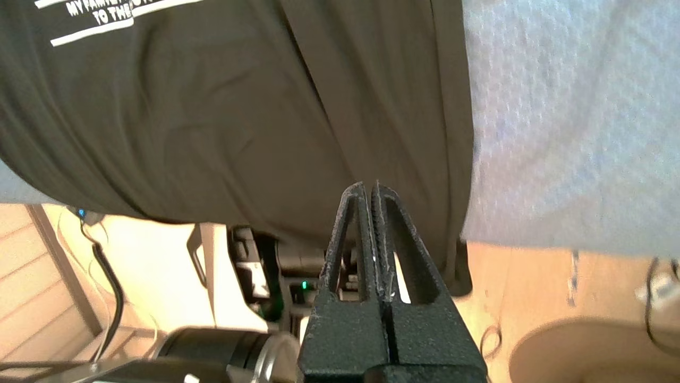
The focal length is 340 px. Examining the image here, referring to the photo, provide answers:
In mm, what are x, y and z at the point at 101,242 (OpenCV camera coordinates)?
(-890, 185, 1256)

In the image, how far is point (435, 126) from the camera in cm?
22.5

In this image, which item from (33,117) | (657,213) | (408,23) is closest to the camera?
(408,23)

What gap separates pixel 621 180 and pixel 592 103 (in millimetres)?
62

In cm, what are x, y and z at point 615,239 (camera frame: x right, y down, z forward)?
(20.6, 3.5, 25.5)

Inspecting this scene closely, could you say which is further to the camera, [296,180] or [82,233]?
[82,233]

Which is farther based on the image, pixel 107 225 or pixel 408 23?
pixel 107 225

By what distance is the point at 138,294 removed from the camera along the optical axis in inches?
53.84

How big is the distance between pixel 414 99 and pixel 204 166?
0.593 feet

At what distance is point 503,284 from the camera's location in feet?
3.358

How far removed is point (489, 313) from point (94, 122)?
3.738 ft

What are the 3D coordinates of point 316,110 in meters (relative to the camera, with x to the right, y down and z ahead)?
(-0.017, -0.056, 0.235)

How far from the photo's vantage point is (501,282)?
1021 millimetres

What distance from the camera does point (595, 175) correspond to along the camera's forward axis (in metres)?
0.233

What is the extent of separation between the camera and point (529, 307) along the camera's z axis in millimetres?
1041

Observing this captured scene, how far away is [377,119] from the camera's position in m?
0.230

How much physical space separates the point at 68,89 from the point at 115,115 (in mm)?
43

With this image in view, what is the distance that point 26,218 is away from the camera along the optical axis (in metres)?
1.228

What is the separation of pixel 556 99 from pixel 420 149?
0.291 ft

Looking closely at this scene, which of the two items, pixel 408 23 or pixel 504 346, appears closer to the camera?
pixel 408 23

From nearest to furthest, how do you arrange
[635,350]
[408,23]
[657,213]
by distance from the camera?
[408,23] → [657,213] → [635,350]

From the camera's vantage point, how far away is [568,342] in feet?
3.479

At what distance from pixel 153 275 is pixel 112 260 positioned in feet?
0.557
